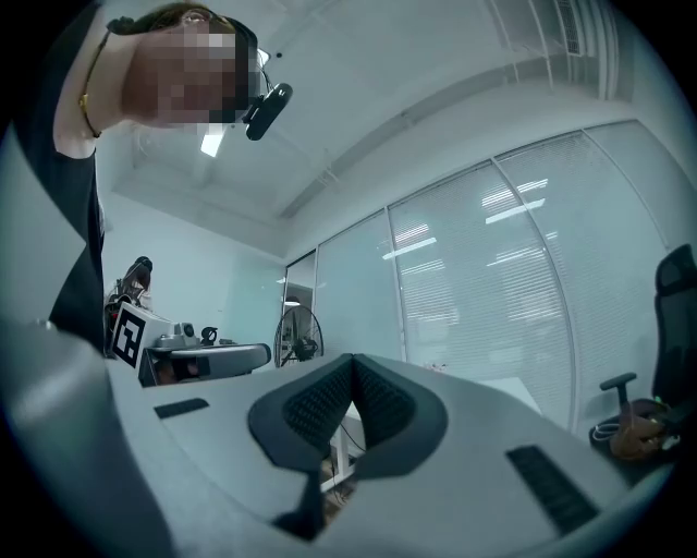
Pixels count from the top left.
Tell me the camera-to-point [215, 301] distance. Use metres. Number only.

1.82

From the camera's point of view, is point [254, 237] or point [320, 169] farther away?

point [254, 237]

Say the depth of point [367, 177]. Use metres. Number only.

1.81

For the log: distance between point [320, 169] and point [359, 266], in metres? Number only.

1.58

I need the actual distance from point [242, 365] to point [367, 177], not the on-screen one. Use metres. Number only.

2.14

